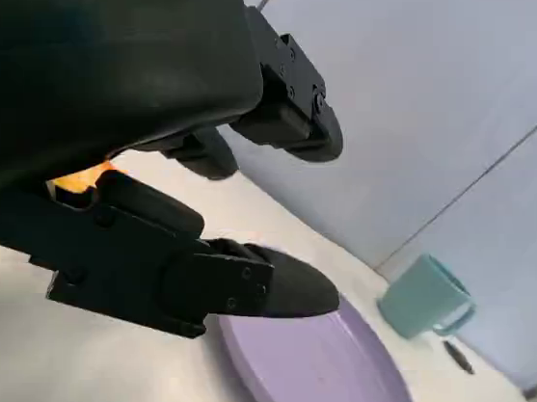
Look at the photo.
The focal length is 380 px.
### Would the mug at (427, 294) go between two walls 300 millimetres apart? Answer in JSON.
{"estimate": true}

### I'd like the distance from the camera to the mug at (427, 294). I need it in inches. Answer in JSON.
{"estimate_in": 18.8}

